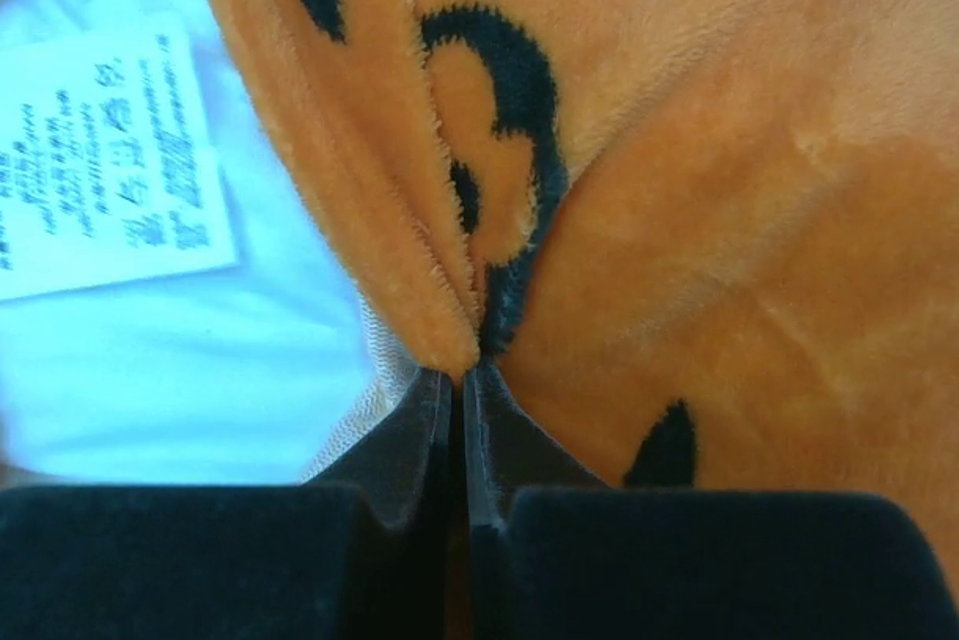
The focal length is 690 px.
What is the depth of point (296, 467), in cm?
13.9
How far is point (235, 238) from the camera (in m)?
0.140
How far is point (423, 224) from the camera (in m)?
0.131
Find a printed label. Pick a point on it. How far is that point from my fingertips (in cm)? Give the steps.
Where the fingertips would meet: pixel (458, 367), depth ≈ 15.0 cm
Printed label: pixel (62, 169), depth ≈ 14.3 cm
Ahead = object depth - fingertip depth = 14.3 - 15.0 = -0.7 cm
Right of the fingertips ≈ -8.3 cm
Down from the fingertips ≈ -4.2 cm
Total distance = sqrt(ahead^2 + right^2 + down^2) = sqrt((-0.7)^2 + (-8.3)^2 + (-4.2)^2) = 9.3 cm
